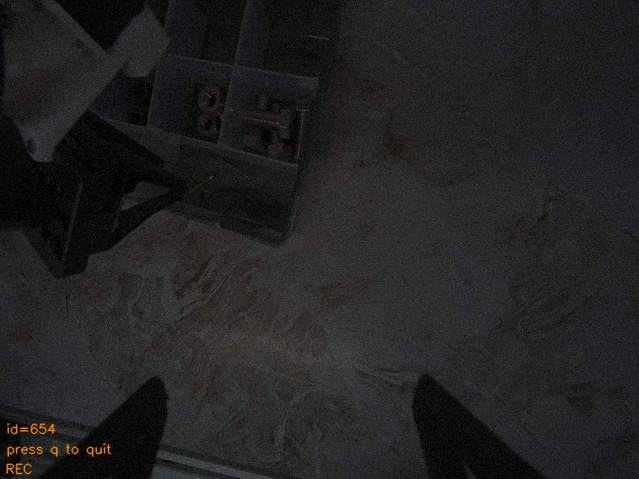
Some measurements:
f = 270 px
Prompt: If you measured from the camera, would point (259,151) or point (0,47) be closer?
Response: point (0,47)

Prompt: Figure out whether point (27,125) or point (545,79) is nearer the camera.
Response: point (27,125)

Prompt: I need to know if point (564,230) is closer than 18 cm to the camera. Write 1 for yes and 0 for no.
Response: 0

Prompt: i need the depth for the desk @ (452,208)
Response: 26.2 cm

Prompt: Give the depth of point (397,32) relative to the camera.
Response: 25.9 cm

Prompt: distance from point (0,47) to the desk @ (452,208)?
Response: 30.0 cm

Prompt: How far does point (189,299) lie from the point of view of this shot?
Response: 29.5 cm

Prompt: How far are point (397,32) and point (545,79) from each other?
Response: 13.1 cm

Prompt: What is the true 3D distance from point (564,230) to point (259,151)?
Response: 27.9 cm

